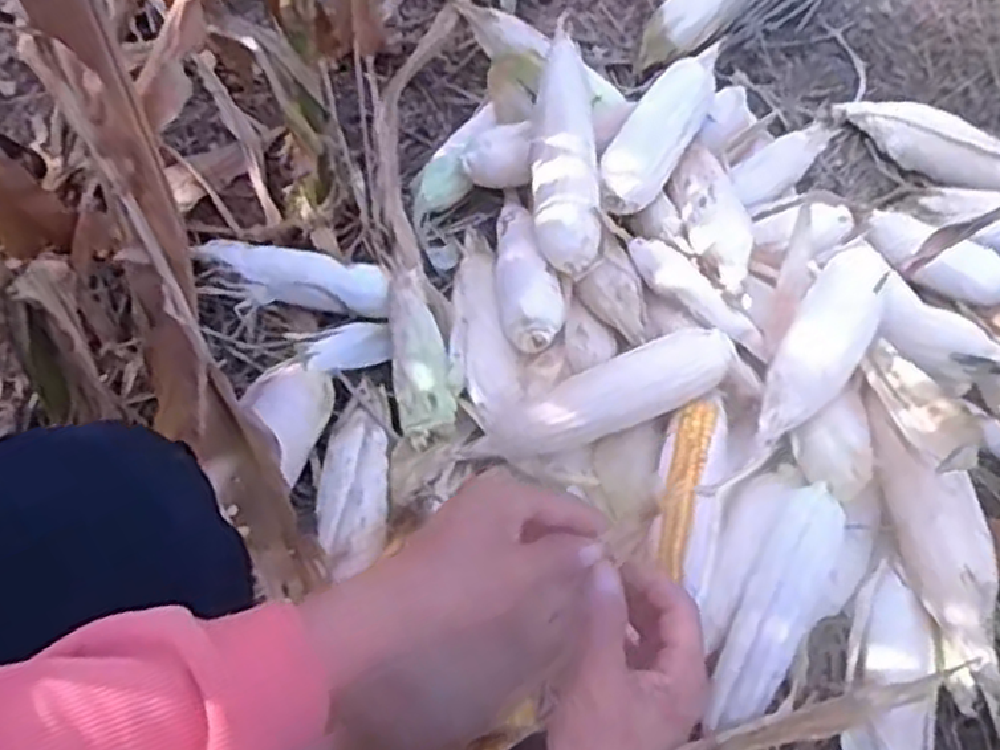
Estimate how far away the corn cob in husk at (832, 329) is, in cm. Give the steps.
Endpoints: (869, 244), (767, 443)
Physical span ≈ 19.5 cm
Span in the image = √((869 − 767)² + (443 − 244)²) = 224 px
Focal length ≈ 950 px
Depth = focal length × physical span ÷ span in the image = 950 × 19.5 ÷ 224 = 82.7 cm
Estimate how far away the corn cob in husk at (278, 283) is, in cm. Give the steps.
Endpoints: (193, 254), (388, 282)
Physical span ≈ 19.0 cm
Span in the image = √((388 − 193)² + (282 − 254)²) = 197 px
Depth = focal length × physical span ÷ span in the image = 950 × 19.0 ÷ 197 = 91.6 cm
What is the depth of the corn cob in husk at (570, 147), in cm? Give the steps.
Endpoints: (557, 24), (577, 279)
Physical span ≈ 24.9 cm
Span in the image = √((577 − 557)² + (279 − 24)²) = 256 px
Depth = focal length × physical span ÷ span in the image = 950 × 24.9 ÷ 256 = 92.4 cm
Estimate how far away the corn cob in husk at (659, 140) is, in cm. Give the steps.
Endpoints: (716, 42), (609, 212)
Physical span ≈ 20.5 cm
Span in the image = √((716 − 609)² + (212 − 42)²) = 201 px
Depth = focal length × physical span ÷ span in the image = 950 × 20.5 ÷ 201 = 96.9 cm
